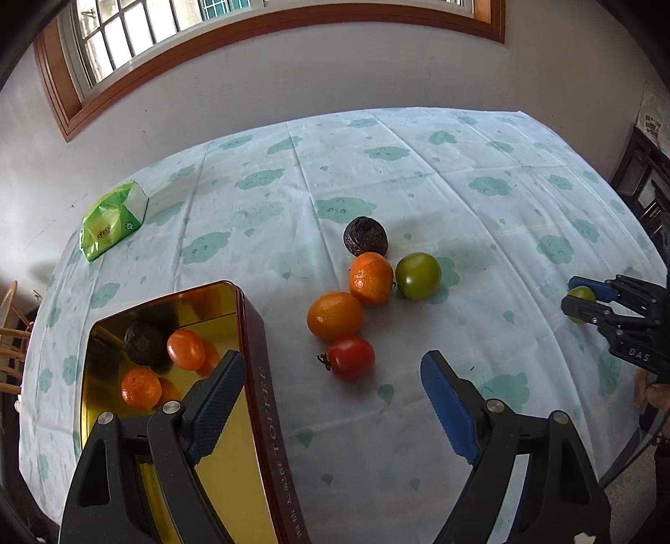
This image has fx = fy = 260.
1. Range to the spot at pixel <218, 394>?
3.2 in
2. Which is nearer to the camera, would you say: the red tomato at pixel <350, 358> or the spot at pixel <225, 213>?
the red tomato at pixel <350, 358>
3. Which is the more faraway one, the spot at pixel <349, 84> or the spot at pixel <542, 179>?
the spot at pixel <349, 84>
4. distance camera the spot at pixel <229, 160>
15.1 in
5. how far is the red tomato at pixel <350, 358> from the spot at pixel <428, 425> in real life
2.9 in
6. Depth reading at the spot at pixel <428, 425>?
5.8 in
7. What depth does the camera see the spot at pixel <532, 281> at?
7.8 in
